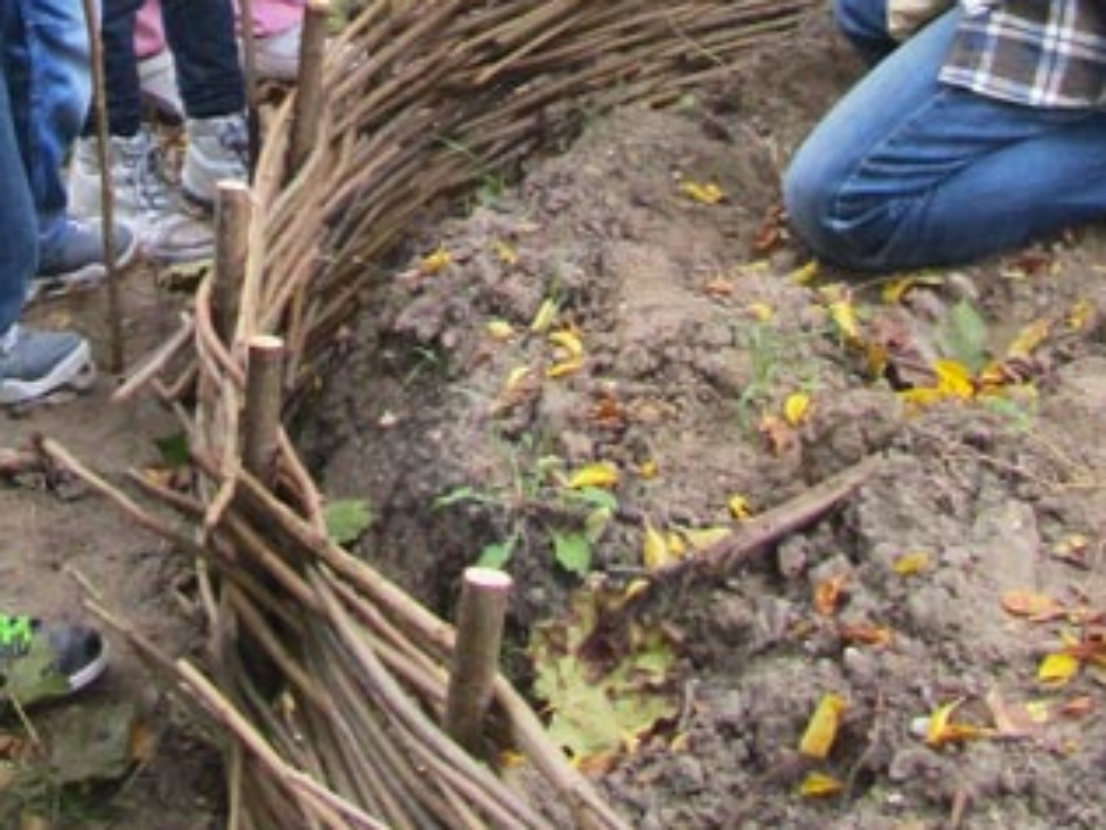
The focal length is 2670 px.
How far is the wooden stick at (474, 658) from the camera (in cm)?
204.5
